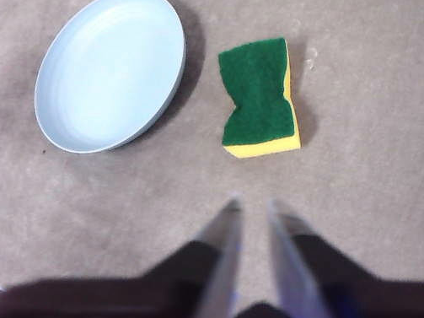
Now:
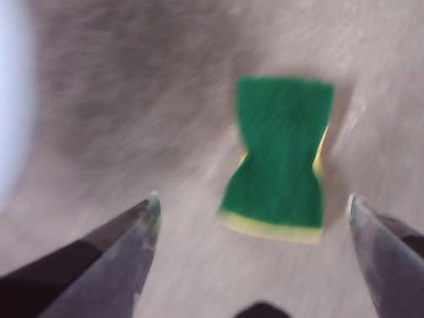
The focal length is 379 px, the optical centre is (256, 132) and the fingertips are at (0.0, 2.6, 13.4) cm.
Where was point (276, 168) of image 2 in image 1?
[256, 105]
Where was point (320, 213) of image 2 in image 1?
[292, 122]
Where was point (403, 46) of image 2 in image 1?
[335, 4]
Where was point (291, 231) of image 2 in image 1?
[276, 143]
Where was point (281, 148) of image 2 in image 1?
[256, 91]
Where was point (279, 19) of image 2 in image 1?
[243, 15]
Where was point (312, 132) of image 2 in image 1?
[276, 72]
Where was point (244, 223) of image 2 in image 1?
[242, 146]
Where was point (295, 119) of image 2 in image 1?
[262, 67]
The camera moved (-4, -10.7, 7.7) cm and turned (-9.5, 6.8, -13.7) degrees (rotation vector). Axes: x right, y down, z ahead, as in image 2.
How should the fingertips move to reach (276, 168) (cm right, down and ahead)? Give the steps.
In image 1: (256, 105)
Lens distortion: small
With the camera's turn undone = (256, 105) rotated by (9.5, -6.8, 13.7) degrees = (225, 36)
Disparity in y = 36 - 168 = -132 px
Pixels from centre = 36 - 132 = -96 px
Depth = (focal length * move down - pixels from centre * move ahead) / disparity = (379 * (-10.7) - (-96) * 7.7) / (-132) = (-4055.3 - (-739.2)) / (-132) = -3316.1 / (-132) = 25.1 cm
Right of the camera = (x - centre x) * depth / focal length = (276 - 256) * 25.1 / 379 = 1.3 cm
Down from the camera = (y - centre y) * depth / focal length = (168 - 132) * 25.1 / 379 = 2.4 cm
Offset = (right, down, depth) - fingertips = (1.3, 2.4, 25.1) - (0.0, 2.6, 13.4) = (1.3, -0.2, 11.7) cm
If I closed now, would that point be between the fingertips? no
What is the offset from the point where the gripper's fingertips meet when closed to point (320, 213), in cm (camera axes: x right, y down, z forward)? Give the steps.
In image 1: (292, 122)
Lens distortion: small
With the camera's turn undone = (292, 122) rotated by (9.5, -6.8, 13.7) degrees = (256, 63)
Disparity in y = 63 - 213 = -150 px
Pixels from centre = 63 - 132 = -69 px
Depth = (focal length * move down - pixels from centre * move ahead) / disparity = (379 * (-10.7) - (-69) * 7.7) / (-150) = (-4055.3 - (-531.3)) / (-150) = -3524 / (-150) = 23.5 cm
Right of the camera = (x - centre x) * depth / focal length = (320 - 256) * 23.5 / 379 = 4.0 cm
Down from the camera = (y - centre y) * depth / focal length = (213 - 132) * 23.5 / 379 = 5.0 cm
Offset = (right, down, depth) - fingertips = (4.0, 5.0, 23.5) - (0.0, 2.6, 13.4) = (4.0, 2.4, 10.1) cm
If I closed now, would that point be between the fingertips? no
